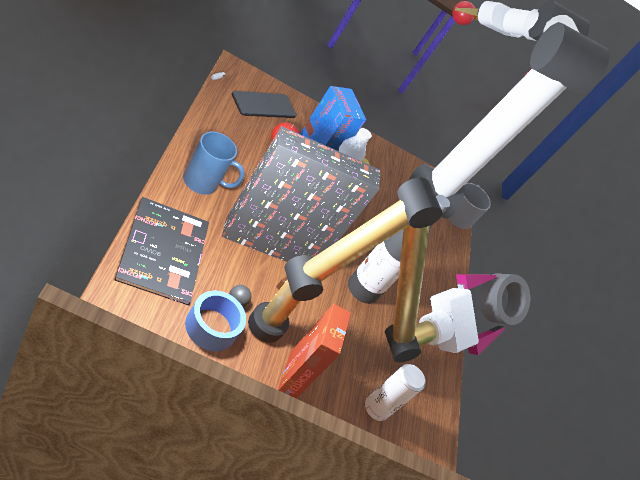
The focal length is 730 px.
Of the box at pixel (315, 351) and the spot at (361, 220), the one with the larger depth is the spot at (361, 220).
Between the mug at pixel (211, 168) and the ball at pixel (463, 16), the object deeper in the scene is the ball.
In this image, the depth of the spot at (238, 183) is roughly 1.50 metres.
The z-distance from the camera to the spot at (588, 316) is 2.97 metres.
The distance from the camera to the spot at (482, 18) comes out to 1.69 metres.
The box at pixel (315, 351) lies at a distance from the ball at pixel (463, 16) of about 1.01 metres.
Between the spot at (410, 201) and the spot at (493, 248), the one closer to the camera is the spot at (410, 201).
